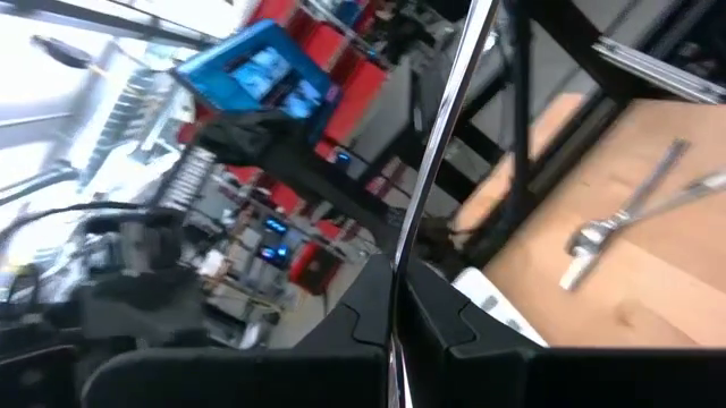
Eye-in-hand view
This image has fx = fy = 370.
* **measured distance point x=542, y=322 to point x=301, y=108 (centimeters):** 97.0
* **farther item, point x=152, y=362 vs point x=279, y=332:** point x=279, y=332
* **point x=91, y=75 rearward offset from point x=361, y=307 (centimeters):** 326.2
